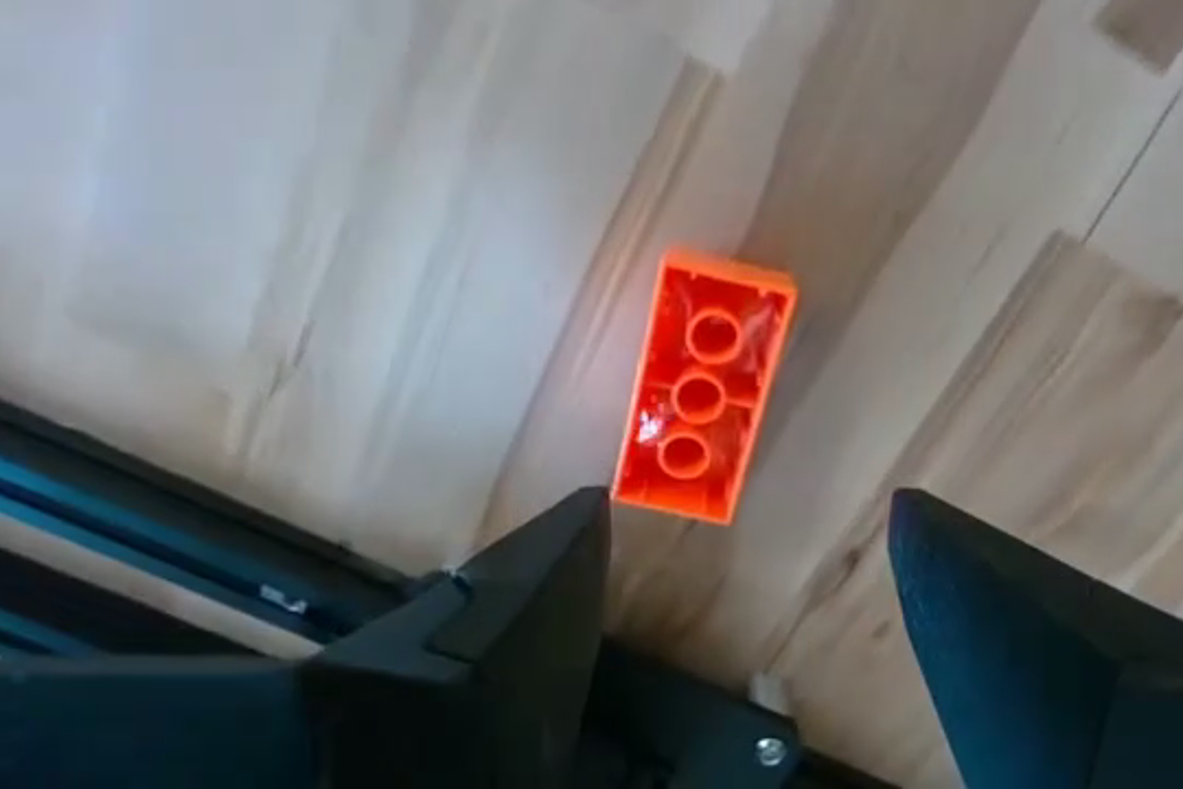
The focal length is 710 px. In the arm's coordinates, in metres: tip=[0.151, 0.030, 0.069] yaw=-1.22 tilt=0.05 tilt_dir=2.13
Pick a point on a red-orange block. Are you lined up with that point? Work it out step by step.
Red-orange block: at (704, 391)
Where the gripper would land: (753, 382)
Error right in the image ~ -0.012 m
Error up in the image ~ -0.003 m
Image right, in the arm's axes = (cos(yaw), sin(yaw)) = (cos(-1.22), sin(-1.22)) = (0.344, -0.939)
Image up, in the arm's axes = (-sin(yaw), cos(yaw)) = (0.939, 0.344)
Move = error right * image right + error up * image up = -0.012 * (0.344, -0.939) + (-0.003) * (0.939, 0.344) = (-0.007, 0.010) m
Target = tip + move = (0.151, 0.030) + (-0.007, 0.010) = (0.144, 0.040) m
Length of the move = sqrt((-0.007)**2 + 0.010**2) = 0.012 m
Lined up (within 0.02 m)? 0.012 < 0.02, so yes
